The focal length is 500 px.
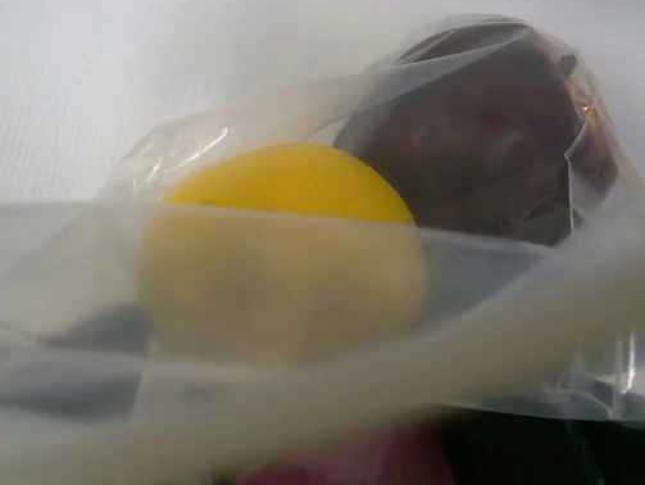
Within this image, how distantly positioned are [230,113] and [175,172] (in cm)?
3.9

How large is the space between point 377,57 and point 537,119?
0.223 feet

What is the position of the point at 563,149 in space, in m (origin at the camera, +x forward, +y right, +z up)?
(0.176, 0.083, 0.032)

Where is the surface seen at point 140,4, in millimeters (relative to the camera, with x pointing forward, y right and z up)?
(231, -86, 112)

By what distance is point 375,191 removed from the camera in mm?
129

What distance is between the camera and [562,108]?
17.9 centimetres

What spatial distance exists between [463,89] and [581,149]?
4.6 cm

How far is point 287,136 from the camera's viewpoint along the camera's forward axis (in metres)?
0.217

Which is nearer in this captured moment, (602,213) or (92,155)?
(602,213)

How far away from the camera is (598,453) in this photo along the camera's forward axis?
0.220ft

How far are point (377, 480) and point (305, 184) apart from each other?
0.226 feet

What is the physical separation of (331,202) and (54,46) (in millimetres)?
204

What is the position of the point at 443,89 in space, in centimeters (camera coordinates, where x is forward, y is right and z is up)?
(18.5, 4.4, 5.6)

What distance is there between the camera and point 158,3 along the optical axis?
0.229 metres

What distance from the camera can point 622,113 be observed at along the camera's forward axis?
0.604 ft

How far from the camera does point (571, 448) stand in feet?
0.240

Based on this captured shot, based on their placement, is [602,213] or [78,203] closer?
[602,213]

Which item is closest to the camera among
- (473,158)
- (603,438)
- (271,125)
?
(603,438)

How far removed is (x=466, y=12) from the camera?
19.5 centimetres

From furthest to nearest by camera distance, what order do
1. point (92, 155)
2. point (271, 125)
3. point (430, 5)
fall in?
point (92, 155) > point (271, 125) > point (430, 5)

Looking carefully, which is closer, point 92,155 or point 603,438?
point 603,438

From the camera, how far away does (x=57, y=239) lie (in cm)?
25.9

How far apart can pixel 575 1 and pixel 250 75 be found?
0.129 m
